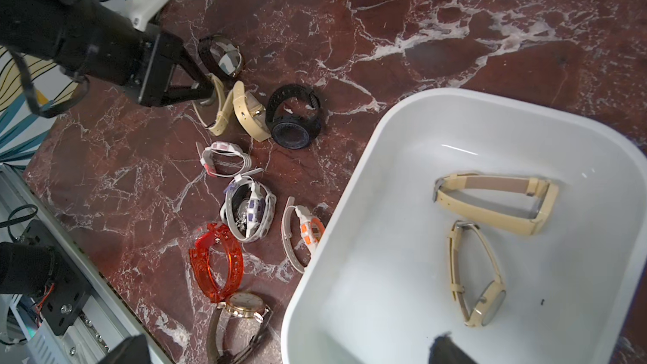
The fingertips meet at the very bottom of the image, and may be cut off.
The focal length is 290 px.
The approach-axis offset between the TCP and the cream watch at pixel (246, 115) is 23.9 centimetres.
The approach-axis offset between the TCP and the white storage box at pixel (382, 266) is 14.3 centimetres.
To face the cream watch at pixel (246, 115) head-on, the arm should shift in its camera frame up.
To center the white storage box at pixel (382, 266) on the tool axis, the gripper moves 8.8 centimetres to the right and 9.0 centimetres down.
